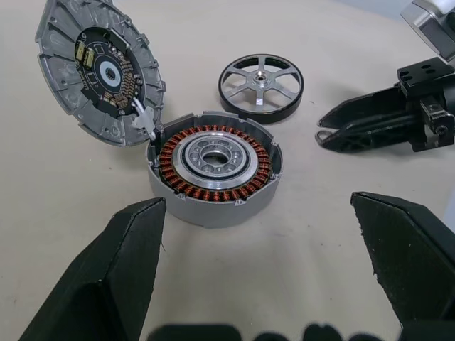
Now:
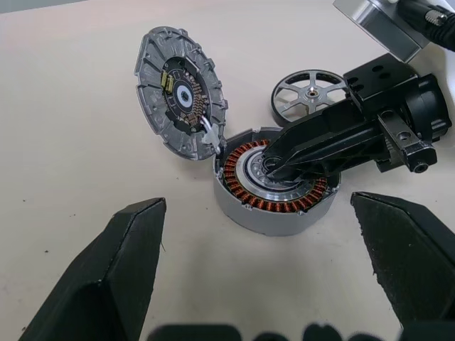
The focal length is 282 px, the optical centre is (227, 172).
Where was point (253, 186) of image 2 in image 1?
[190, 174]
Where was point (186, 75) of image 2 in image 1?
[112, 50]
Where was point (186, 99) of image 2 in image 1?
[112, 78]
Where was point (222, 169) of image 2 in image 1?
[158, 156]
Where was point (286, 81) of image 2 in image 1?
[235, 65]
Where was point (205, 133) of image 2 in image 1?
[136, 116]
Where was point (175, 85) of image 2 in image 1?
[98, 60]
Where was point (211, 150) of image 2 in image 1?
[144, 135]
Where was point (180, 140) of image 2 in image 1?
[103, 122]
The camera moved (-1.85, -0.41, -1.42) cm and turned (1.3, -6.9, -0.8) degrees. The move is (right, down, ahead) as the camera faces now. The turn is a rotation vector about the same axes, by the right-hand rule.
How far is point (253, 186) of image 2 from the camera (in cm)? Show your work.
In image 1: (190, 174)
Lens distortion: small
Without the rotation = (190, 174) rotated by (-1.3, 6.9, 0.8) degrees = (224, 180)
Parallax in x = 224 − 253 = -29 px
Pixels from centre = 224 − 227 = -3 px
Depth = (focal length × move right − pixels from centre × move ahead) ÷ parallax = (282 × (-1.85) − (-3) × (-1.42)) ÷ (-29) = (-521.7 − 4.26) ÷ (-29) = -525.96 ÷ (-29) = 18.1 cm
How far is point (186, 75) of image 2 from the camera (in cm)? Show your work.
In image 1: (112, 50)
Lens distortion: small
Without the rotation = (112, 50) rotated by (-1.3, 6.9, 0.8) degrees = (152, 61)
Parallax in x = 152 − 186 = -34 px
Pixels from centre = 152 − 227 = -75 px
Depth = (focal length × move right − pixels from centre × move ahead) ÷ parallax = (282 × (-1.85) − (-75) × (-1.42)) ÷ (-34) = (-521.7 − 106.5) ÷ (-34) = -628.2 ÷ (-34) = 18.5 cm
